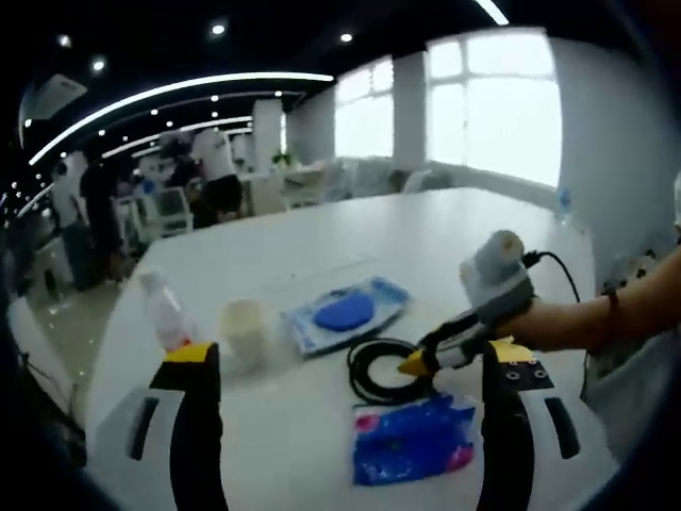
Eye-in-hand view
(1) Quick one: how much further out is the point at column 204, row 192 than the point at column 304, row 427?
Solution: 1.89m
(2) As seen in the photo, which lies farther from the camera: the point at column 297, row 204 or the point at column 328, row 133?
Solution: the point at column 328, row 133
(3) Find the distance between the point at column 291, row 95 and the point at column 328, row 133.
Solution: 1.92m
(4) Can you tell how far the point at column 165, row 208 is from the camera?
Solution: 1.79m
